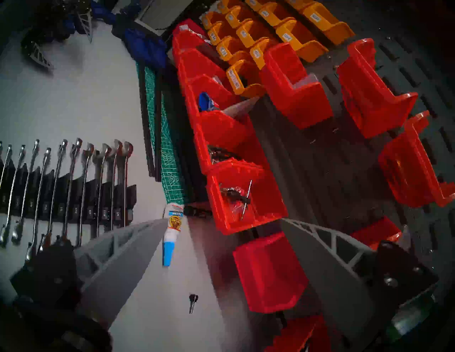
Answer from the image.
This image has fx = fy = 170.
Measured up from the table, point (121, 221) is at 25 millimetres.
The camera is 280 millimetres above the table.
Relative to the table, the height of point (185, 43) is 124 millimetres.
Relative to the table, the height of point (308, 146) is 246 millimetres.
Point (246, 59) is 223 millimetres above the table.
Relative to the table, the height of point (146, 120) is 0 millimetres.
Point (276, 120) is 209 millimetres above the table.
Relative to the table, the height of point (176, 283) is 0 millimetres.
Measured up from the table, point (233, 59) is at 199 millimetres.
